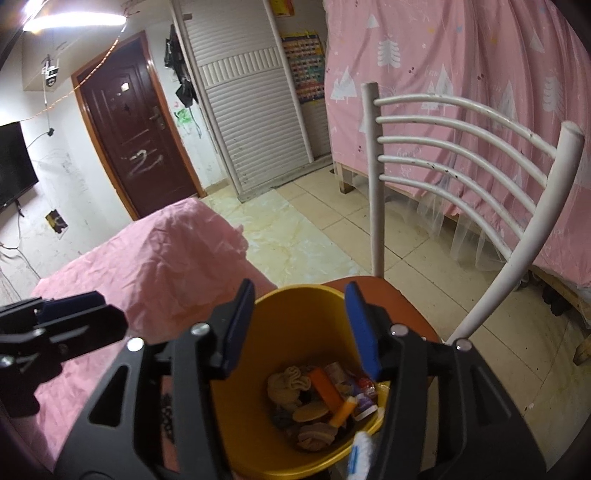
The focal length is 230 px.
> Given the table located at <166, 250> and the bin located at <295, 325>, return the one farther from the camera.
the bin
> What's the distance from my viewpoint to pixel <153, 196>? Measure in m.
2.090 m
> Looking at this photo, what's the depth of pixel <264, 150>? Measure in m.
1.814 m
> Tell me which of pixel <292, 195> and pixel <257, 415> sits nearer to the lens.
pixel <257, 415>
> Between the table located at <166, 250> and the bin located at <295, 325>, what's the distance? Measure in m.
0.206 m
> Work out how far pixel <369, 257> is from the camera's viewpoint. Measure in m.
1.143 m
